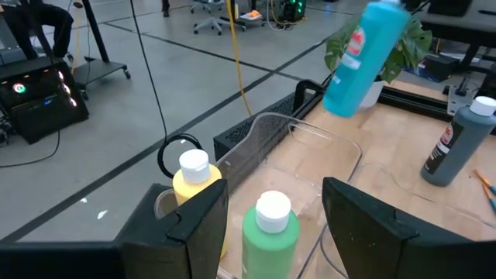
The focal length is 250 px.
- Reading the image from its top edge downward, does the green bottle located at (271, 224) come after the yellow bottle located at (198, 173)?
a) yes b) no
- a
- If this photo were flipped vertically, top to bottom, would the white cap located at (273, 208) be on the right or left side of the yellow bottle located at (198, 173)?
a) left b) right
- b
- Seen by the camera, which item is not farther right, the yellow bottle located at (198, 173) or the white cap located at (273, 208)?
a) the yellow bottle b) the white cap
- a
